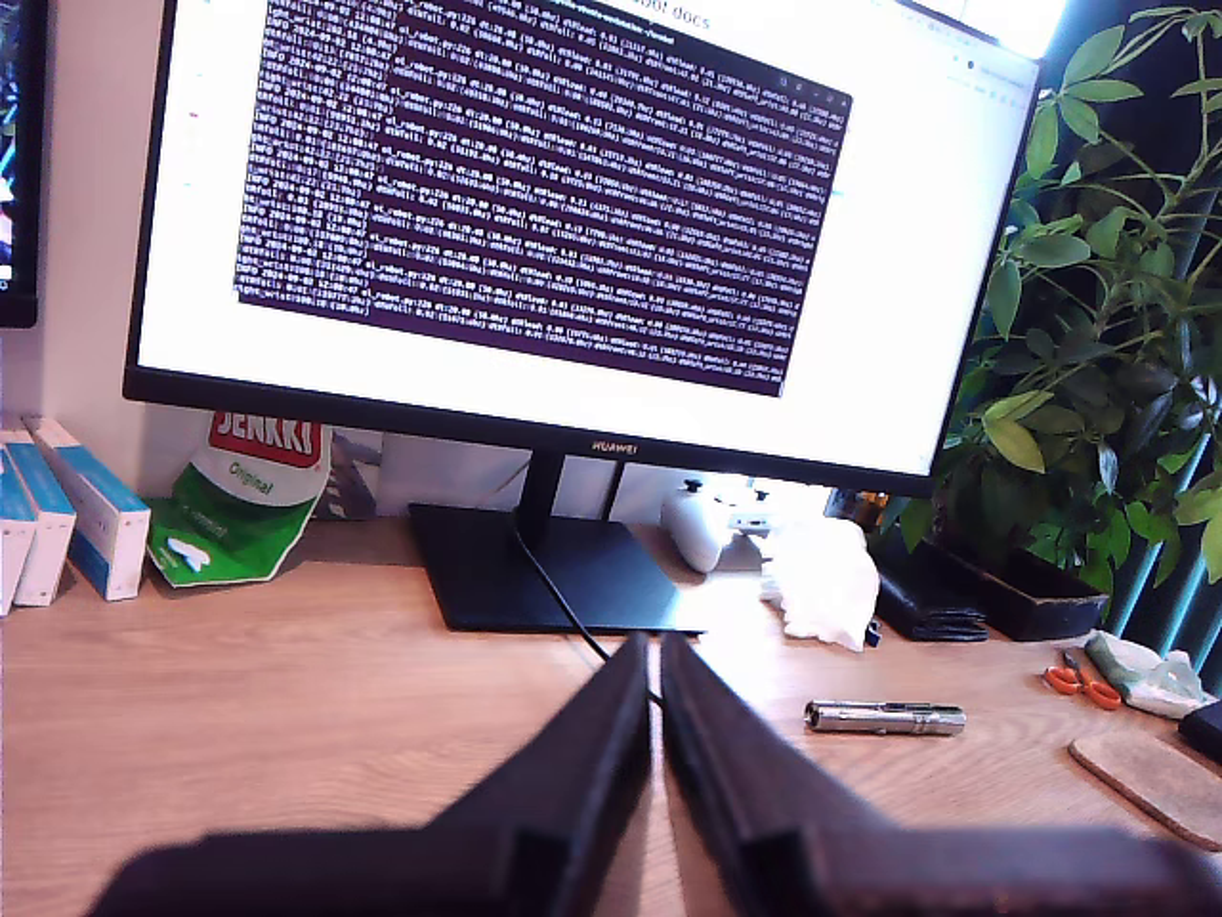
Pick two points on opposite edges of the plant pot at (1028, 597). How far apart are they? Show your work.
Actual size ≈ 15.0 cm
Edges: (934, 552), (1088, 629)
Size in the image = √((1088 − 934)² + (629 − 552)²) = 172 px
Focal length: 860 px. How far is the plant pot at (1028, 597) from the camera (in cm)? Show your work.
Distance = focal length × actual size / size in the image = 860 × 15.0 / 172 = 75.0 cm
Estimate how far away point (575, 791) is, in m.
0.086
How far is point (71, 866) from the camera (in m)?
0.306
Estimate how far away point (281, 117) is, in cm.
44.1
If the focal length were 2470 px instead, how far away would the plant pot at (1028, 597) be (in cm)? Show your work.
Distance = focal length × actual size / size in the image = 2470 × 15.0 / 172 = 215.4 cm
